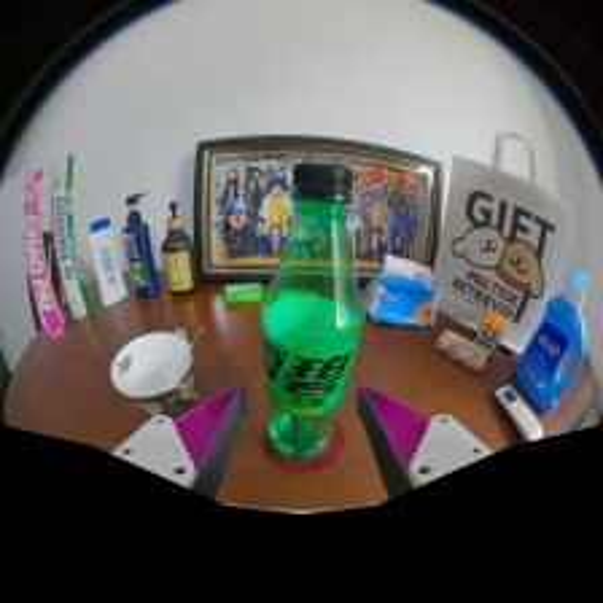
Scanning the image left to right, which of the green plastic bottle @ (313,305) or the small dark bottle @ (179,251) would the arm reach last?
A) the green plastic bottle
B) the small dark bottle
A
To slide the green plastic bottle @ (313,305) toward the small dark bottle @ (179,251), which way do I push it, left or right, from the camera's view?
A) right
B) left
B
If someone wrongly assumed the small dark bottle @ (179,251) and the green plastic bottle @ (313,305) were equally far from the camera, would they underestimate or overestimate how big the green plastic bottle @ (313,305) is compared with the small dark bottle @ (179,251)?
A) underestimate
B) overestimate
B
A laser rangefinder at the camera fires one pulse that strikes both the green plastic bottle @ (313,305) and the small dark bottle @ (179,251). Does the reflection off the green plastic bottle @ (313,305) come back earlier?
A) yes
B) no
A
